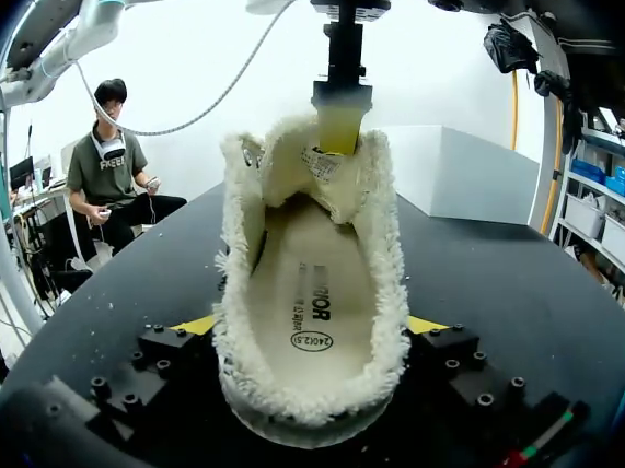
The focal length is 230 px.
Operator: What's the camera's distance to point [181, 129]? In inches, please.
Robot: 54.8
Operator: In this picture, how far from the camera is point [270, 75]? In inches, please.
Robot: 49.7
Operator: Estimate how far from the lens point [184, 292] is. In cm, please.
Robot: 14.0
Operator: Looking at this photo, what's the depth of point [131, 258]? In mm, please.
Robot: 172
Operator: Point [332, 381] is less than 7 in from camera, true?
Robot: Yes.
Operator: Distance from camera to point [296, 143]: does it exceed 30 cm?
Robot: No.
